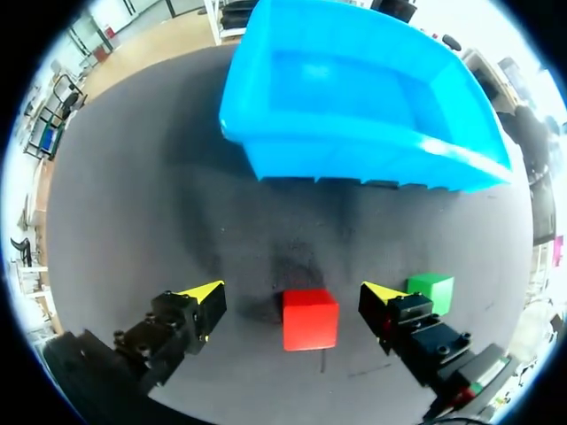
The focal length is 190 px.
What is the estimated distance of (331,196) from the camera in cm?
12.4

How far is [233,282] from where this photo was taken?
11.3 centimetres

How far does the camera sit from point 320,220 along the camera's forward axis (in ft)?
0.40

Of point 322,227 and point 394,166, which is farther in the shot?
point 322,227

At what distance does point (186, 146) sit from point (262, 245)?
98 millimetres

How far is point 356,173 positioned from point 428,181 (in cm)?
6.3

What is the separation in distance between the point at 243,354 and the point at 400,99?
26.5 cm

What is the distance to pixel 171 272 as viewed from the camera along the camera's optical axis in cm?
11.1

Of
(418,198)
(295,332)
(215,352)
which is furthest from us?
(418,198)

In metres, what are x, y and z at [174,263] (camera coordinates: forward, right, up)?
(0.112, -0.085, -0.034)

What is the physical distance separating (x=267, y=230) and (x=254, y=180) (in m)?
0.04

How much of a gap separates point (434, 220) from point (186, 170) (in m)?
0.21

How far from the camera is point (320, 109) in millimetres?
127

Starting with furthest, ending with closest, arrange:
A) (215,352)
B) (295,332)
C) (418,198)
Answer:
(418,198) > (215,352) > (295,332)

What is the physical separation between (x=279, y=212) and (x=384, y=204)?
3.00 inches

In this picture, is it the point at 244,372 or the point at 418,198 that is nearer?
the point at 244,372

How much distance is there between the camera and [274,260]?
117 mm

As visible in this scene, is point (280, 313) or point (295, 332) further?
point (280, 313)

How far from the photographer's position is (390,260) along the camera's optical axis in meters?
0.12

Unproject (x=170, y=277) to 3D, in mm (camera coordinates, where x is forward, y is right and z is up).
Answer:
(110, -89, -45)

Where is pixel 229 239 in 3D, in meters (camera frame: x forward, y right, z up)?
(0.117, -0.041, -0.015)

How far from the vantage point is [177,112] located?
0.13 metres

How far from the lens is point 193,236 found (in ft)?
0.38
